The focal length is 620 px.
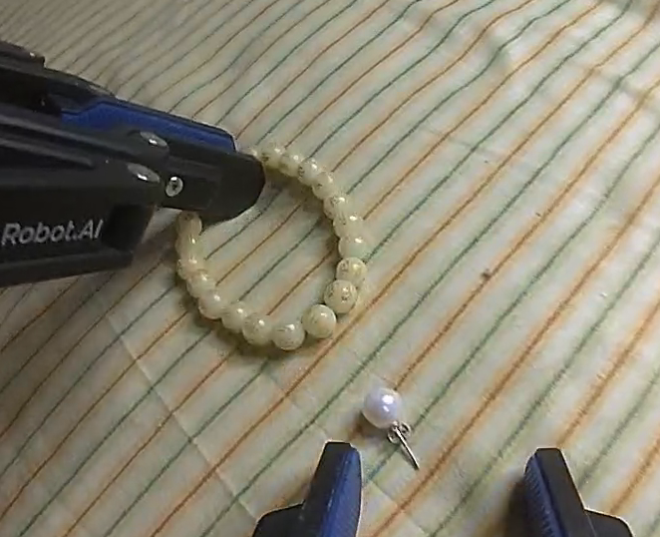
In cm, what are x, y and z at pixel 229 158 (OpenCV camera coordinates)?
(-2.7, -2.9, 16.0)

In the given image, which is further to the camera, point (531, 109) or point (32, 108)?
point (531, 109)

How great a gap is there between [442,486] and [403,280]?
50 millimetres

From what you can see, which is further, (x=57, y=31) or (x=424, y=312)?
(x=57, y=31)

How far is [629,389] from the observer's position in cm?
12.3

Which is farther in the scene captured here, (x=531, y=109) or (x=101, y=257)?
(x=531, y=109)

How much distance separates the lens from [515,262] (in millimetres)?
145

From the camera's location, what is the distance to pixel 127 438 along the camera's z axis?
0.143m

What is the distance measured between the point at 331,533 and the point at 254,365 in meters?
0.063

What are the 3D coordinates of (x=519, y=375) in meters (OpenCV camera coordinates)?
(0.042, 0.024, 0.130)

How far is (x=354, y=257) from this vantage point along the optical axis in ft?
0.503

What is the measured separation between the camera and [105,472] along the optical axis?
14.0 cm

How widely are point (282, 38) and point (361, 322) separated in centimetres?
11.2

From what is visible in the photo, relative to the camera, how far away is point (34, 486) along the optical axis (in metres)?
0.142

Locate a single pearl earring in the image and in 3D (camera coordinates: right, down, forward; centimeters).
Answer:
(382, 406), at (1.1, 2.9, 12.9)

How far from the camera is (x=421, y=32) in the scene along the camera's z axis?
0.192 metres

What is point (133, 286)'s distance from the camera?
0.541 ft

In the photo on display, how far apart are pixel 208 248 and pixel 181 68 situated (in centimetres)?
7.9
